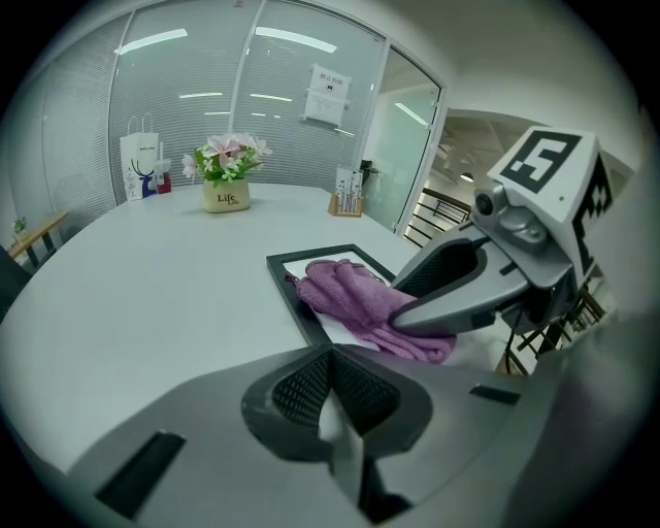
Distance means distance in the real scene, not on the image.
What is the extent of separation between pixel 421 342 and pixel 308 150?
4.800 feet

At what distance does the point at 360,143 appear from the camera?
1.21 m

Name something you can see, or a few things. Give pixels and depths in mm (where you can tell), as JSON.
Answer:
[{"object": "flower pot", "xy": [226, 195], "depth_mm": 311}, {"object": "white paper bag", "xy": [138, 165]}, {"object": "notice", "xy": [327, 94]}]

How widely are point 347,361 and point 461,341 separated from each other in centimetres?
16.3

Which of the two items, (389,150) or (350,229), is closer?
(350,229)

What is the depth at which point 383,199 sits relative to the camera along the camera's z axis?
7.210ft

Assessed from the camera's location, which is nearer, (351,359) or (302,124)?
(351,359)

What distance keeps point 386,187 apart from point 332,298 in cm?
245.9

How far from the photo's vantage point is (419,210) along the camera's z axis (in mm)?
2046

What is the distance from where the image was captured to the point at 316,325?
5.08 inches

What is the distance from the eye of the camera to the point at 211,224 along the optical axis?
268mm

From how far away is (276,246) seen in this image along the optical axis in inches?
9.43

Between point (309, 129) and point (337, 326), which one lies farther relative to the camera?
point (309, 129)

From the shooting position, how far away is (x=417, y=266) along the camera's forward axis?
134 mm

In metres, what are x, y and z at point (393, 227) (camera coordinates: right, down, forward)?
(0.915, -0.553, 2.133)

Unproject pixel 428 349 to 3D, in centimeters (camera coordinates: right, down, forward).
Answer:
(7.8, 6.7, 10.4)

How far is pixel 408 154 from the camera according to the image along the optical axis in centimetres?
164.6

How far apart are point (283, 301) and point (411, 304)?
12.0 cm
